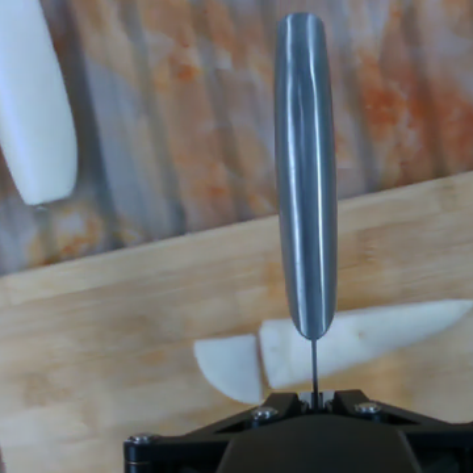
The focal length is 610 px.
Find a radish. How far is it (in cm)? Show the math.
Pixel: (227, 355)
Endpoints: (224, 338), (231, 397)
Apparent size = √((231 − 224)² + (397 − 338)²) = 59 px
Physical size ≈ 3.3 cm
Distance = focal length × physical size / apparent size = 610 × 3.3 / 59 = 34.1 cm
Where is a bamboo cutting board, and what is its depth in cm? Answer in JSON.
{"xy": [84, 326], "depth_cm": 35.4}
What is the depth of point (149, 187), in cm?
37.4
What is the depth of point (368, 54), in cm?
36.9
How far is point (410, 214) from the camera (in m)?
0.344
